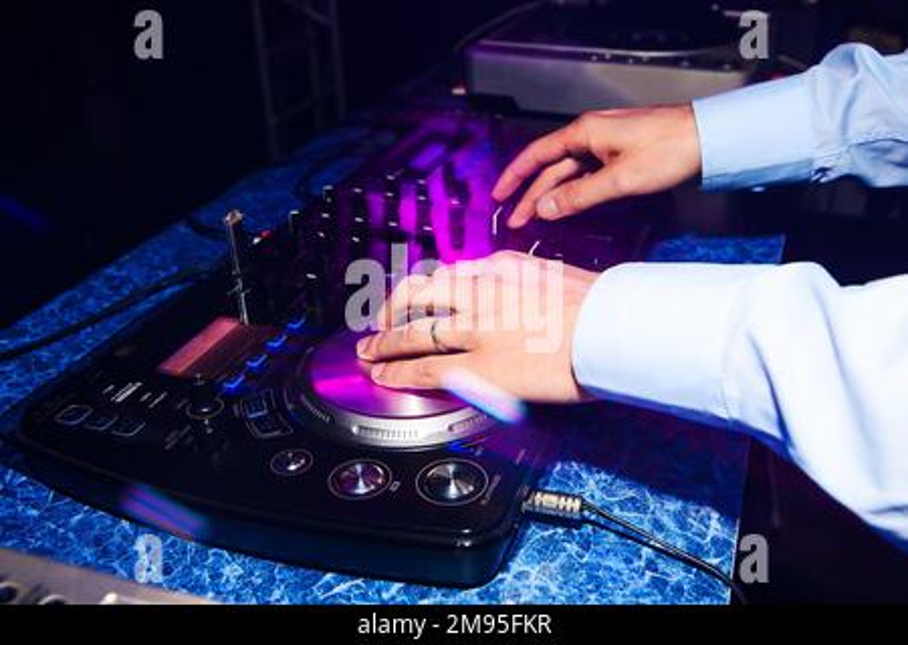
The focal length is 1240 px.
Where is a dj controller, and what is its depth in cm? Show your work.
Pixel: (301, 392)
Endpoints: (101, 506), (646, 204)
Apparent size = √((646 - 101)² + (506 - 204)²) = 623 px
True size ≈ 47.6 cm
Depth = focal length × true size / apparent size = 1240 × 47.6 / 623 = 94.7 cm
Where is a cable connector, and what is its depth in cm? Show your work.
Pixel: (553, 504)
Endpoints: (525, 500), (582, 508)
Apparent size = √((582 - 525)² + (508 - 500)²) = 58 px
True size ≈ 4.2 cm
Depth = focal length × true size / apparent size = 1240 × 4.2 / 58 = 89.8 cm
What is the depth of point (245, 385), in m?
0.979
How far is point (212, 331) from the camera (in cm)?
106.6
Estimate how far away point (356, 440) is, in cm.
92.5
